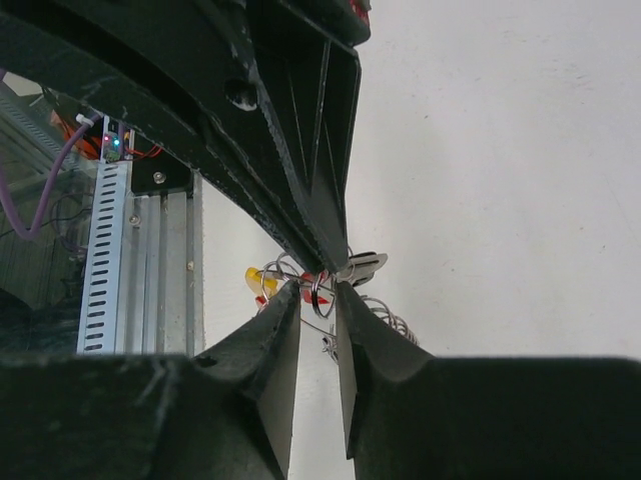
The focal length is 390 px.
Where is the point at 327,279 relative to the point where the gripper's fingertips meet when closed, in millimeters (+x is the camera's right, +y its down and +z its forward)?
(3, -3, 9)

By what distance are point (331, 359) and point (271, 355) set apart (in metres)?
0.299

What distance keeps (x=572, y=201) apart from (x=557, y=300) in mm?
115

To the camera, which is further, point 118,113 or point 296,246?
point 296,246

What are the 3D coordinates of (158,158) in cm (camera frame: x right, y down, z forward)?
(-19.3, -10.0, 45.8)

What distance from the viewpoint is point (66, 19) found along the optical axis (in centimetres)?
7.6

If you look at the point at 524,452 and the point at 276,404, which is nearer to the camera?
the point at 524,452

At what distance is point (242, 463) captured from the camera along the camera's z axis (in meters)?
0.058

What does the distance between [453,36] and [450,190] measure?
0.240 metres

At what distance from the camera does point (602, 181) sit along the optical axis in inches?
16.57

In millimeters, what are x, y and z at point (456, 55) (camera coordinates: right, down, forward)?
(175, -244, 503)

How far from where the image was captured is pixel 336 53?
0.432 ft

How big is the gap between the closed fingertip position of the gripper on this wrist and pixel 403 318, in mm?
246

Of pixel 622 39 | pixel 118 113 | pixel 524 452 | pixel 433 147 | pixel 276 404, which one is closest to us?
pixel 524 452

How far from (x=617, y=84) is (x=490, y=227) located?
0.864ft

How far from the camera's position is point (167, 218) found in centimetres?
43.7

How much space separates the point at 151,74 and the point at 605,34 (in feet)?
2.058

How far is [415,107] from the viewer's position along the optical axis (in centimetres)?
47.4

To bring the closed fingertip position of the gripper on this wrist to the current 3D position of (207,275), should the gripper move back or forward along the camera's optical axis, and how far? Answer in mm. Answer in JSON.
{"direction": "forward", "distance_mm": 254}

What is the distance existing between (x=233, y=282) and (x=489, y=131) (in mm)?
338

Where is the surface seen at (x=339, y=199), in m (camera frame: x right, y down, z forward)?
(0.007, -0.017, 0.150)

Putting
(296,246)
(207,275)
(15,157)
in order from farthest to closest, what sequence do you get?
(15,157)
(207,275)
(296,246)

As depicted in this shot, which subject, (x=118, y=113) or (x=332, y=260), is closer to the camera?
(x=118, y=113)

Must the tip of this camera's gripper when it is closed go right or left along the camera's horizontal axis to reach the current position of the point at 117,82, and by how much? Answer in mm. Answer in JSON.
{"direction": "left", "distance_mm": 46}

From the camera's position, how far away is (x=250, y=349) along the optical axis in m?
0.082

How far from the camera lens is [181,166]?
1.480 feet

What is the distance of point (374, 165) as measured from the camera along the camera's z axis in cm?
44.4
